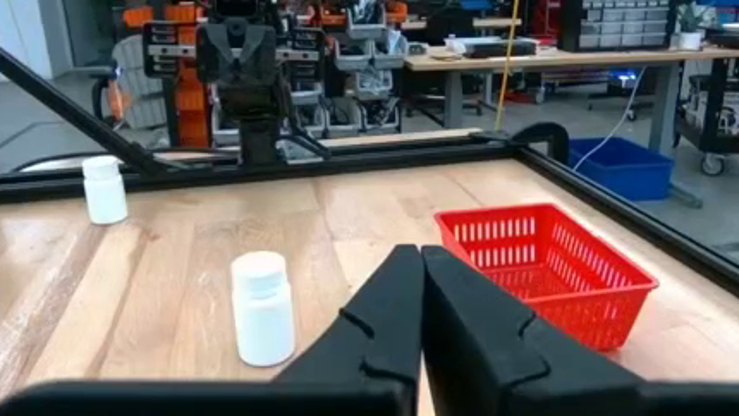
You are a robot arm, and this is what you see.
additional distance the spot at column 370, row 83 beyond the spot at column 176, row 354:
1917 millimetres
the spot at column 184, row 50 distance from viewpoint:
567 millimetres
Euclidean distance the spot at column 660, row 85 to the spot at column 664, row 208:
727 millimetres
range offset the spot at column 664, row 208 behind the spot at column 79, row 244:
2205 millimetres
the spot at column 176, row 354 ↔ the spot at column 318, row 232 distance:
224 millimetres
distance from the spot at column 370, row 83 to the spot at column 184, row 50:
1798 millimetres
closer: the spot at column 318, row 232 or the spot at column 660, row 85:
the spot at column 318, row 232
